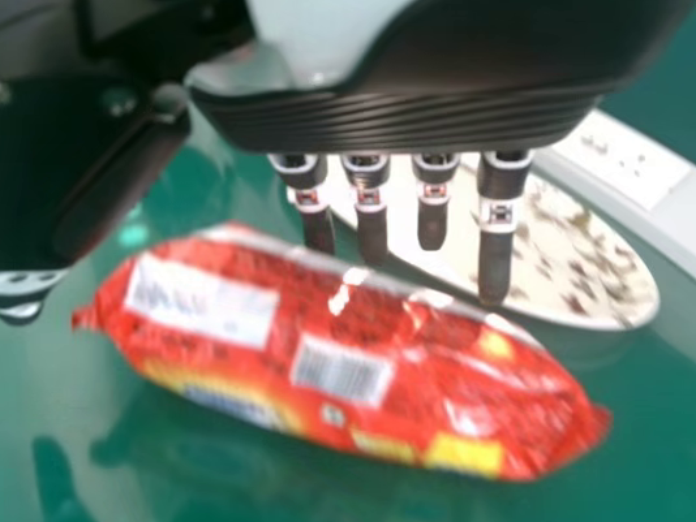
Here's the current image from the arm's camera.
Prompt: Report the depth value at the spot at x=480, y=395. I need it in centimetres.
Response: Roughly 13.1 centimetres

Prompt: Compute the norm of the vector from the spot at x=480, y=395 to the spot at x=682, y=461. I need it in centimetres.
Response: Roughly 15.2 centimetres

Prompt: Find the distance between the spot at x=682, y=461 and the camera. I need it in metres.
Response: Roughly 0.192 metres

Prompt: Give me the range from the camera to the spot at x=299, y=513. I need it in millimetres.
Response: Roughly 133 millimetres

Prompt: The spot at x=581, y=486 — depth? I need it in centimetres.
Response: Roughly 16.7 centimetres

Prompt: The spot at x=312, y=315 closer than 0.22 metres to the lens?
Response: Yes

